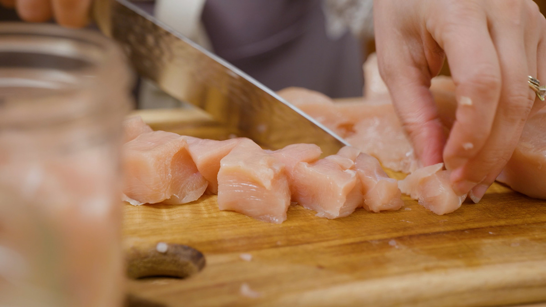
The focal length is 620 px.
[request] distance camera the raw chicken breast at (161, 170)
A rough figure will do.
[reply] Depth: 25 cm.
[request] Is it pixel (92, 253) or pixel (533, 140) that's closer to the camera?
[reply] It looks like pixel (92, 253) is nearer.
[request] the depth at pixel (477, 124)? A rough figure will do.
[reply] 23 cm, roughly.
